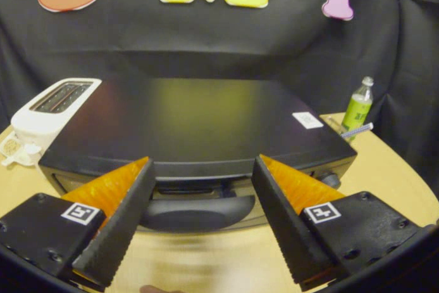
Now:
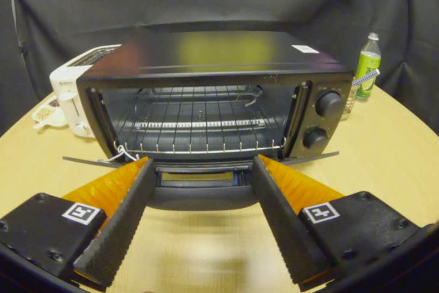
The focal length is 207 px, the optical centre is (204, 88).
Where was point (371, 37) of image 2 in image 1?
[365, 82]
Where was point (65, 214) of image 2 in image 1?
on the gripper
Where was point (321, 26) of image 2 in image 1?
[309, 60]
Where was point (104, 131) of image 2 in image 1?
hidden
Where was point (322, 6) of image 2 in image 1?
[314, 38]
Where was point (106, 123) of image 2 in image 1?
hidden
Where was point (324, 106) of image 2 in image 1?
hidden
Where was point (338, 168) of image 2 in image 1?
hidden
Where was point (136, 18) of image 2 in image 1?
[110, 40]
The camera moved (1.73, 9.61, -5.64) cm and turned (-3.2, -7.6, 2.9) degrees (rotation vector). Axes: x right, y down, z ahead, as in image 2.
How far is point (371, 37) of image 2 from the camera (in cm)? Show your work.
In image 1: (365, 82)
Lens distortion: too large to triangulate
Estimated depth ≈ 39.6 cm
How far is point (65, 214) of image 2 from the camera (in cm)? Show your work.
In image 1: it moves with the camera, so can't triangulate
Estimated depth ≈ 5.7 cm
